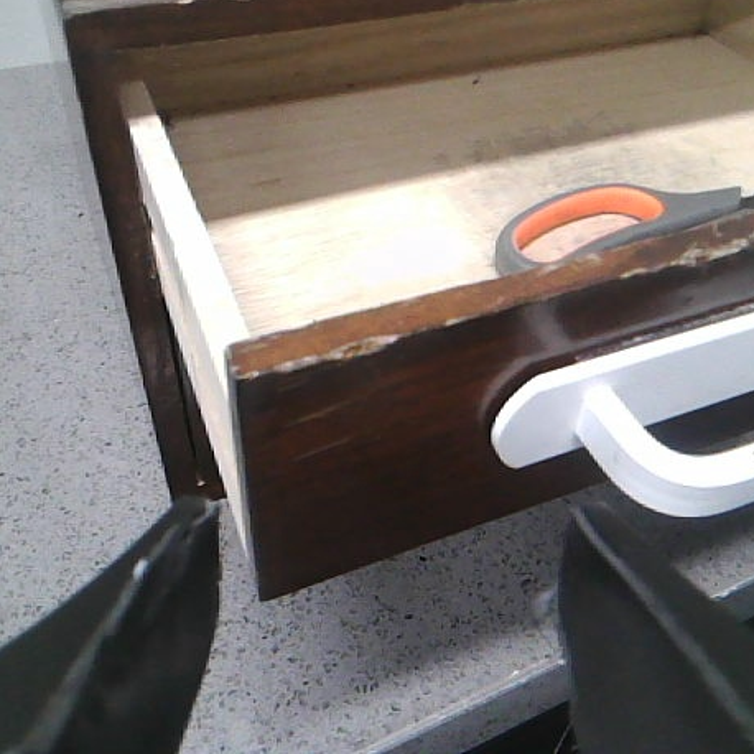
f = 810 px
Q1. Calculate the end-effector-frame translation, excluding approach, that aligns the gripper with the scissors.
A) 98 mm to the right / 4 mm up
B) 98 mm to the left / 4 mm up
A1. A

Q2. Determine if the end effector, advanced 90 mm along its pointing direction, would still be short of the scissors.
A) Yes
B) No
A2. A

